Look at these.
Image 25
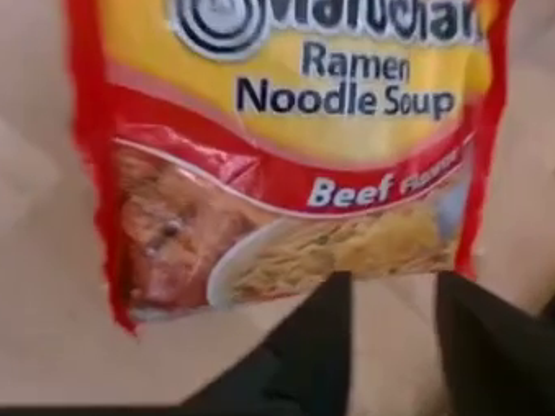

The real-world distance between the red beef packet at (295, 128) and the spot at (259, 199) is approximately 2.3 cm.
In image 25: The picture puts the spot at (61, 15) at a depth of 16.2 cm.
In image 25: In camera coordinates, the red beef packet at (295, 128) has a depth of 14.8 cm.
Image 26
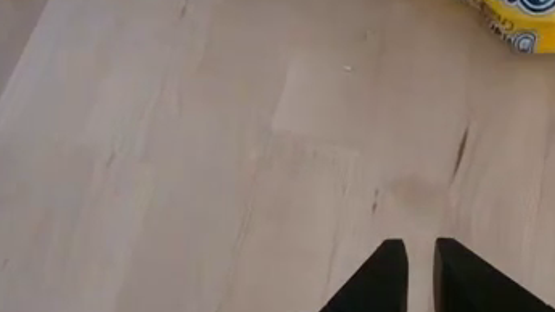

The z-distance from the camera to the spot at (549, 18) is 24.6 cm.
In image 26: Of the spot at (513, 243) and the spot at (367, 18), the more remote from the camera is the spot at (367, 18).
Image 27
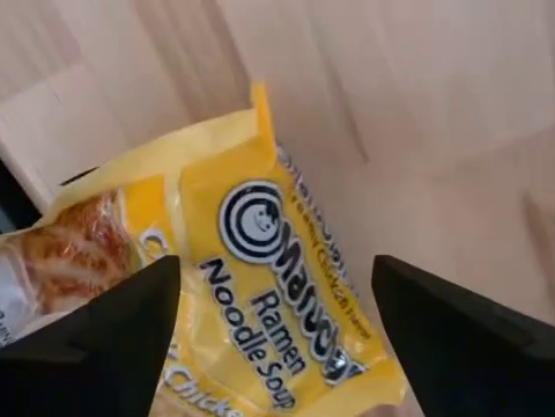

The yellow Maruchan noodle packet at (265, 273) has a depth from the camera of 11.2 cm.
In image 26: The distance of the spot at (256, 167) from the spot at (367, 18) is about 10.5 cm.
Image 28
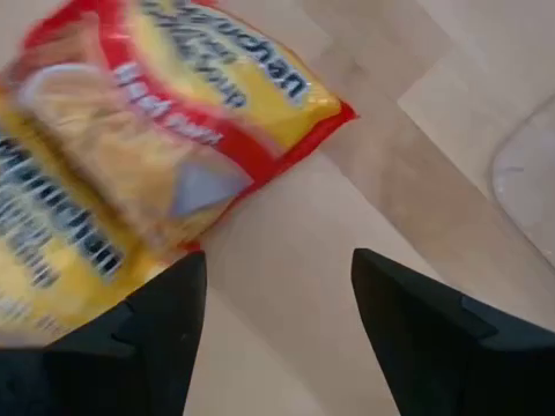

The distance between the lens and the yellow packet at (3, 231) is 15.7 cm.
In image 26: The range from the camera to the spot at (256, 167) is 26.7 cm.
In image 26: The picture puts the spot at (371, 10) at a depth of 29.0 cm.
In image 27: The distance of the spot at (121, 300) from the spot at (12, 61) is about 9.8 cm.
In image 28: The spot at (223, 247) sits 20.0 cm from the camera.
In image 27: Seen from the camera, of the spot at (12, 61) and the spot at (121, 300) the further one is the spot at (12, 61).
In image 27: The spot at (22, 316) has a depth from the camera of 10.6 cm.
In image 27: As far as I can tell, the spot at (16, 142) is 12.6 cm from the camera.
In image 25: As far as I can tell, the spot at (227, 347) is 19.8 cm from the camera.
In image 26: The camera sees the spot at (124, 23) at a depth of 30.4 cm.
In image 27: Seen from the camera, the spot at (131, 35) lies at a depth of 11.6 cm.
